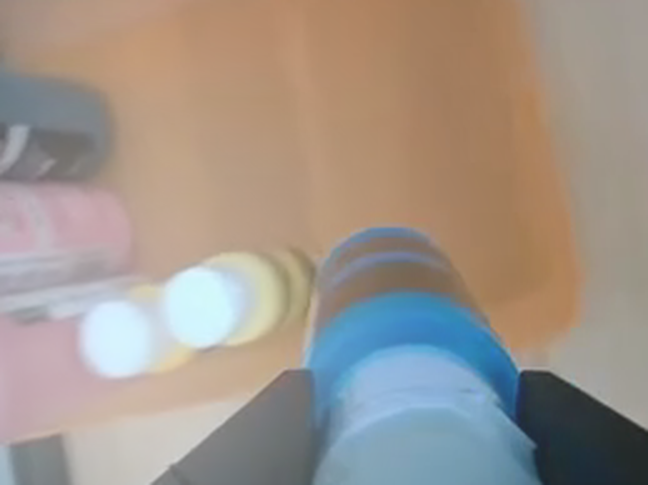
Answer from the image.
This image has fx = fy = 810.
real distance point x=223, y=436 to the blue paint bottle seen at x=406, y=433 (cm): 2.1
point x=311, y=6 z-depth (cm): 35.8
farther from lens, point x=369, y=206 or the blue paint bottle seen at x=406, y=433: point x=369, y=206
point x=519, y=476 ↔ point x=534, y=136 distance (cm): 26.2
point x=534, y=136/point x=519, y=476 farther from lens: point x=534, y=136
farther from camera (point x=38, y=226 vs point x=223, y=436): point x=38, y=226
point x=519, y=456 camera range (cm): 9.0
